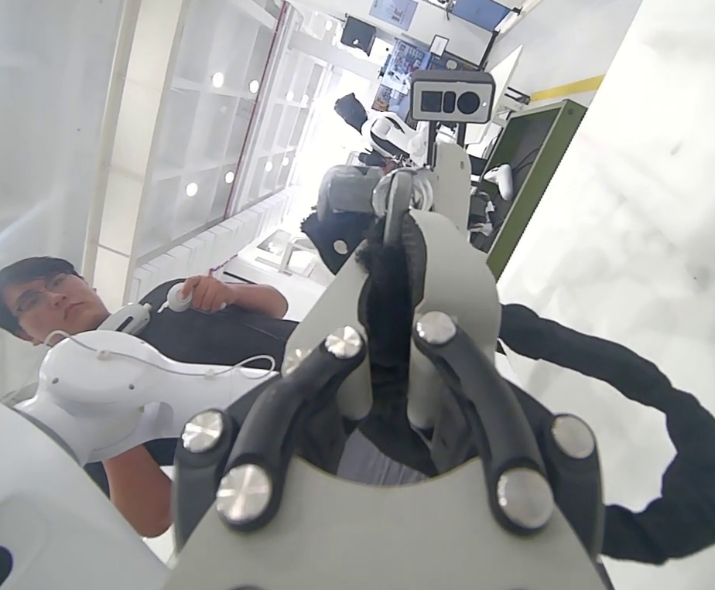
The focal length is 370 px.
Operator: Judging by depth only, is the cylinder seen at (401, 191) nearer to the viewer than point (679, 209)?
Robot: yes
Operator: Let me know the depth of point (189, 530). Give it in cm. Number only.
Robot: 6.6
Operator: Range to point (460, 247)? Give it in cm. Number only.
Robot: 10.6
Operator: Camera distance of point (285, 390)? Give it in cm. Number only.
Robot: 8.0
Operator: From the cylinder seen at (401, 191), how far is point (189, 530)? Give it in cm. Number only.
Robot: 10.4
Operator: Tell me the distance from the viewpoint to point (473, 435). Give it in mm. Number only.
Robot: 72
